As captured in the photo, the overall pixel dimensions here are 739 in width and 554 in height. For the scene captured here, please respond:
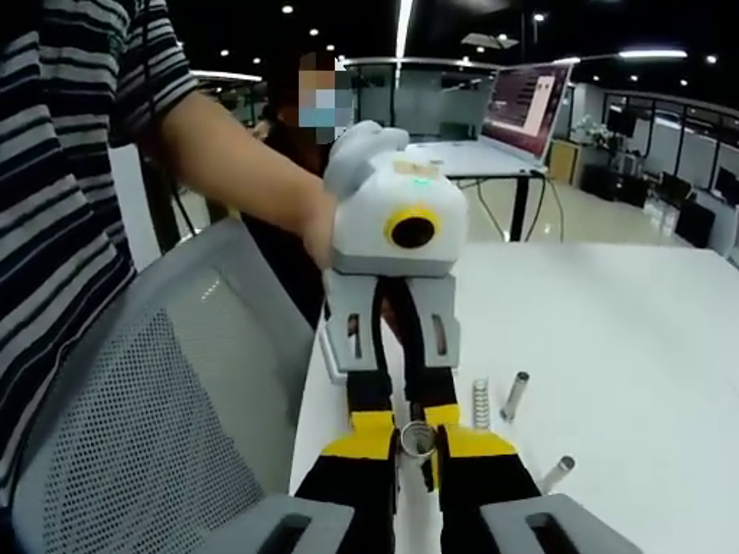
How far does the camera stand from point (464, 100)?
14.804ft

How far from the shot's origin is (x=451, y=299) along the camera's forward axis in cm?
18.3

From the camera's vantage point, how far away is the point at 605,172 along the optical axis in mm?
3572

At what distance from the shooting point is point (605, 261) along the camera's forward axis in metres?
0.493

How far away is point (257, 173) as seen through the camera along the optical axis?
0.235 meters

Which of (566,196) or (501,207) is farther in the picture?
(566,196)

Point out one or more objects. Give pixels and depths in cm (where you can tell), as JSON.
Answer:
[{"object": "bare pin", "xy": [514, 396], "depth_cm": 22.4}, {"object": "grey mesh chair", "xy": [152, 458]}, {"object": "spring", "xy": [482, 404], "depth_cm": 25.5}]

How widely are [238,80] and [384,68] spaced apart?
263.8 centimetres

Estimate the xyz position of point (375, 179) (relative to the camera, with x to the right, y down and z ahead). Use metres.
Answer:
(0.002, -0.047, 0.142)

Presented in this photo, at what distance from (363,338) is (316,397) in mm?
159

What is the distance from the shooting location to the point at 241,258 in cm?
30.5

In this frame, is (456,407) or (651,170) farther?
(651,170)

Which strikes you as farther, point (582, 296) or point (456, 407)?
point (582, 296)

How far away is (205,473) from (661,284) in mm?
761

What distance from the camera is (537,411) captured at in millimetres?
242

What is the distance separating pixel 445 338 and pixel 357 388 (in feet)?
0.193

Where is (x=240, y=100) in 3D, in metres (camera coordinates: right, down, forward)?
(-2.419, -3.191, 4.525)

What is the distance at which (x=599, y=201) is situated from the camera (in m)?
3.646
